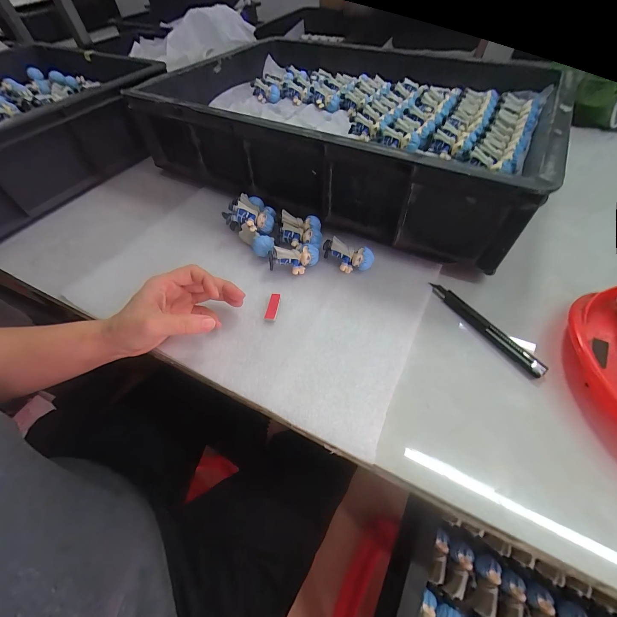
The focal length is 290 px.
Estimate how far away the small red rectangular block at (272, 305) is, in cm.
33.0
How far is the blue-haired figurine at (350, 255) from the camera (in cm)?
35.6
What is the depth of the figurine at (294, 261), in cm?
35.6
